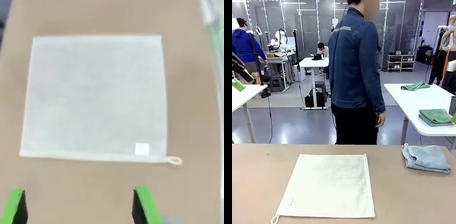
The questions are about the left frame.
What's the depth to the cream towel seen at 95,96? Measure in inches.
24.0
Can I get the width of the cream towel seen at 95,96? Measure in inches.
13.9
